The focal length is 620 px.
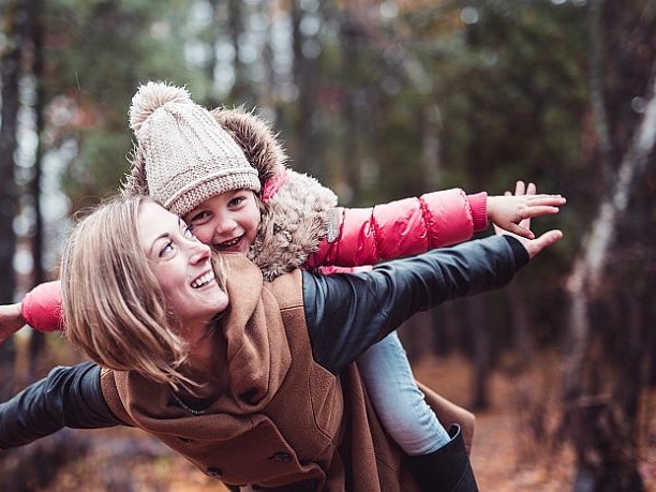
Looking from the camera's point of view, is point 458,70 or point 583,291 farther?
point 458,70

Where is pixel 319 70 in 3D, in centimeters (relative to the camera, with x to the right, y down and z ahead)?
(-21, -455, 1617)

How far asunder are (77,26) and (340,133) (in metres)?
8.82

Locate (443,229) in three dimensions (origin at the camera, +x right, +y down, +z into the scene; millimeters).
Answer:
(400, -56, 2173)

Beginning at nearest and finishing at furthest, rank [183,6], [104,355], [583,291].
[104,355]
[583,291]
[183,6]

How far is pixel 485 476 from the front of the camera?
777 cm

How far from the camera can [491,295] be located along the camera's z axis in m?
16.0

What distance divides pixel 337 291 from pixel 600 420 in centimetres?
410

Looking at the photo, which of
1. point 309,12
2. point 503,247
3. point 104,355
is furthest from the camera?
point 309,12

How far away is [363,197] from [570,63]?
18.6ft

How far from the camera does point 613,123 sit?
749cm

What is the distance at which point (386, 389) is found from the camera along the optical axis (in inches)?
89.8

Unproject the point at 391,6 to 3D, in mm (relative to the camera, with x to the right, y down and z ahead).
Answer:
(1645, -6167, 16129)

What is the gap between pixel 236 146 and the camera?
2.19 meters

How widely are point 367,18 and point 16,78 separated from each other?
1068 cm

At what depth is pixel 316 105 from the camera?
54.3 feet

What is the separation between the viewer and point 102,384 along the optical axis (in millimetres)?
2019

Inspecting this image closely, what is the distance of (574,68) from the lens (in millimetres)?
9213

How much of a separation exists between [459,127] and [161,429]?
10.3 meters

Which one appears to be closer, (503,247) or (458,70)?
(503,247)

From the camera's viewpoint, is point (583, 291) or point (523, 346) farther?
point (523, 346)

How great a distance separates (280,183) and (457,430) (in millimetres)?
1155

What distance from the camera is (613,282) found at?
22.6ft
